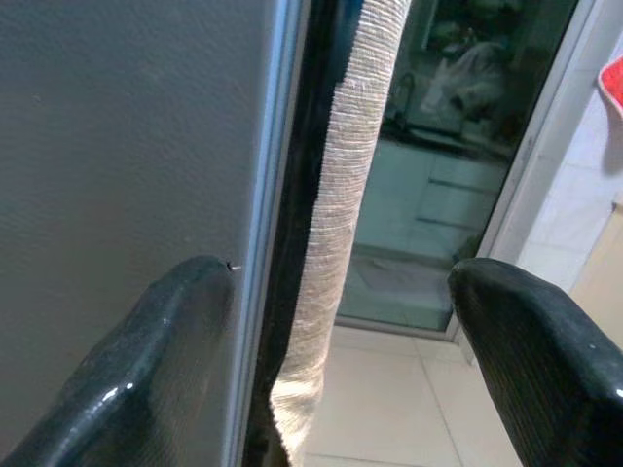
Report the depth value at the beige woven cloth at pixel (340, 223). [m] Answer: Approximately 0.133 m.
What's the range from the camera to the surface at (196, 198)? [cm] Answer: Approximately 11.0 cm.
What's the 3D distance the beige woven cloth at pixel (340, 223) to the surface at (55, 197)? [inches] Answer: 3.3 in
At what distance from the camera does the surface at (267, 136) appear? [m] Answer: About 0.119 m from the camera.
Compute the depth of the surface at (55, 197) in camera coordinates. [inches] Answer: About 4.2 in from the camera.
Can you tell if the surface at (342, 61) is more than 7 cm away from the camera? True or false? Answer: True
